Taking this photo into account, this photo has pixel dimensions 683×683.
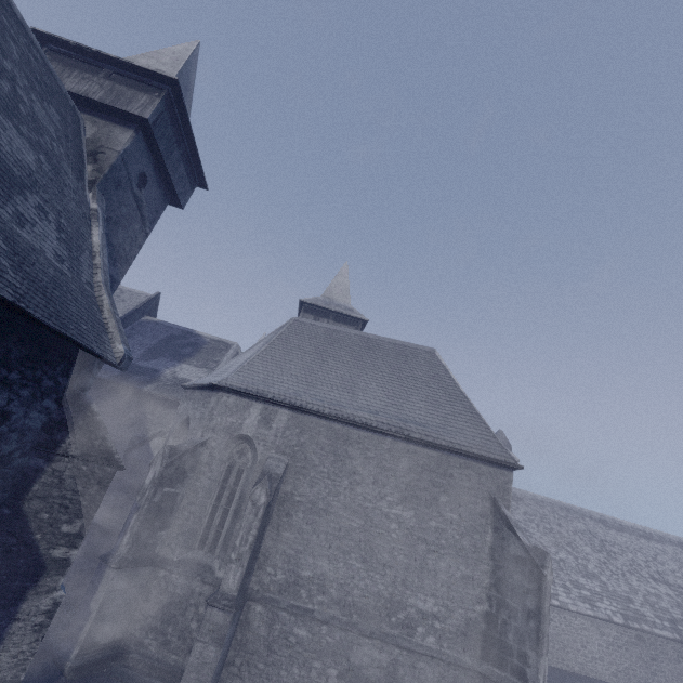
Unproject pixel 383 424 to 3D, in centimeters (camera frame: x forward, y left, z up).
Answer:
(1125, -137, -272)

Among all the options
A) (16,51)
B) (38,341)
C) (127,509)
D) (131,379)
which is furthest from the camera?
(131,379)

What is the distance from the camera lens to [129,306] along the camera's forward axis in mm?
20529

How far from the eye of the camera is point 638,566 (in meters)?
24.0

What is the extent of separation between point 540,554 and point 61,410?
39.6 ft

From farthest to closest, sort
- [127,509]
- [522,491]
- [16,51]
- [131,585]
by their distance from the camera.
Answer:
[522,491]
[127,509]
[131,585]
[16,51]

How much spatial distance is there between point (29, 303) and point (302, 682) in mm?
10600

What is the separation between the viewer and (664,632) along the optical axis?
1975 cm

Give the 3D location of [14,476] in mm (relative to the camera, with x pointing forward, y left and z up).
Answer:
(6711, 6340, -2633)

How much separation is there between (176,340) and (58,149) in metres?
13.0

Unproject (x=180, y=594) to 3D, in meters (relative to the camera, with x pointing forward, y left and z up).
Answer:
(9.61, 4.47, -7.04)

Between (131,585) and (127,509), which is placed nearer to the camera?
(131,585)

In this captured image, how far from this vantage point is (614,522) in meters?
27.8

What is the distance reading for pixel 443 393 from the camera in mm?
13225

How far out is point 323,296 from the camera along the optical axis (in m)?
23.1

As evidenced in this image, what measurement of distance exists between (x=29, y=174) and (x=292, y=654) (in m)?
12.6

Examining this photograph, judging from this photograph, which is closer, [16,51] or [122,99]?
[16,51]

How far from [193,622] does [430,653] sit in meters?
6.33

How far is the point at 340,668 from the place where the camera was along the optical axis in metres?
8.86

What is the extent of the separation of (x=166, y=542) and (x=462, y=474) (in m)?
9.13

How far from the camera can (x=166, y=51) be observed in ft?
42.7

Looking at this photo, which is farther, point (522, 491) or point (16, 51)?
point (522, 491)

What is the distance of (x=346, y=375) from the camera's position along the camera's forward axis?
44.1 ft
